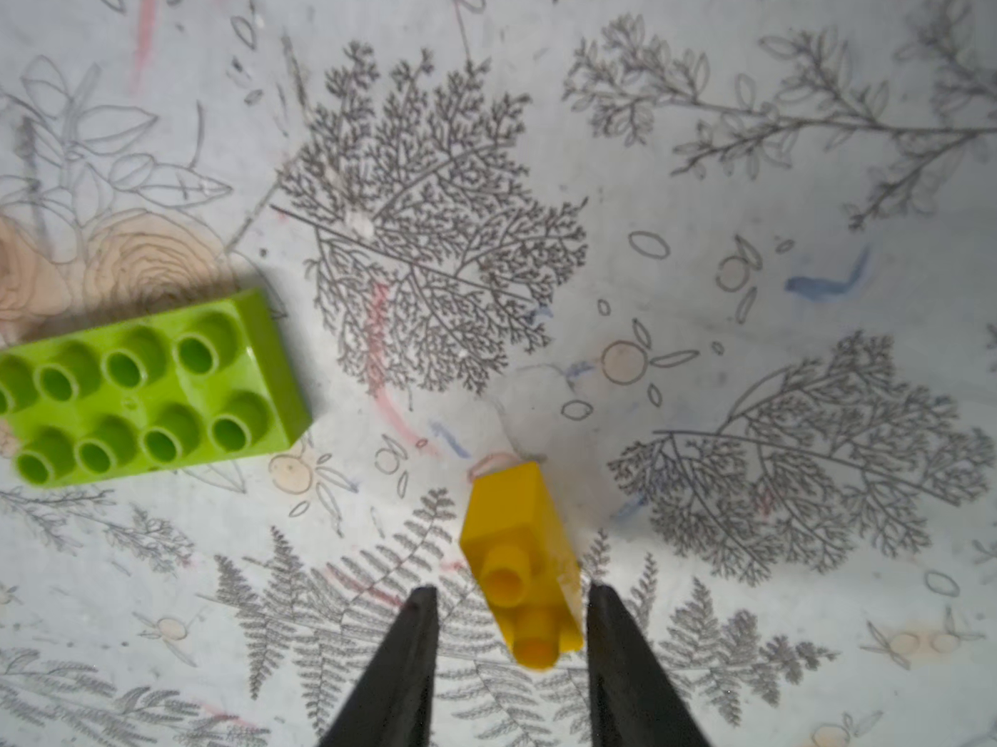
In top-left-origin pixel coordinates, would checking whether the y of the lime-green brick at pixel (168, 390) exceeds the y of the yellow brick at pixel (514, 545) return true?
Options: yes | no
no

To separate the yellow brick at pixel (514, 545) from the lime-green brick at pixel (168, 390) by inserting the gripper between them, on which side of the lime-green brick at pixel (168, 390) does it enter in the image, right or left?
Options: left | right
right

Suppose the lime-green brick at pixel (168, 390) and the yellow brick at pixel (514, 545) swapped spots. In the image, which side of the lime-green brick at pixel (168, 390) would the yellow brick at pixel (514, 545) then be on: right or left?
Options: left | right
left

